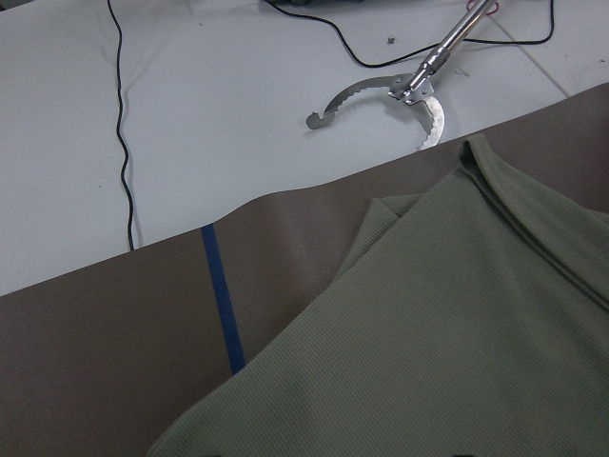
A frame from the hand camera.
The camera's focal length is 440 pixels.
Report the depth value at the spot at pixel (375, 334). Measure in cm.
28.3 centimeters
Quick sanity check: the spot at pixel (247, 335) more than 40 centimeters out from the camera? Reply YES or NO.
NO
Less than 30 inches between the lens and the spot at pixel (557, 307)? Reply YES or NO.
YES
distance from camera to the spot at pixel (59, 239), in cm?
49.5 centimeters
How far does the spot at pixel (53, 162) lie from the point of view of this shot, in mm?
560 millimeters
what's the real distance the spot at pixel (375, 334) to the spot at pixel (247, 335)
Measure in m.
0.084 meters
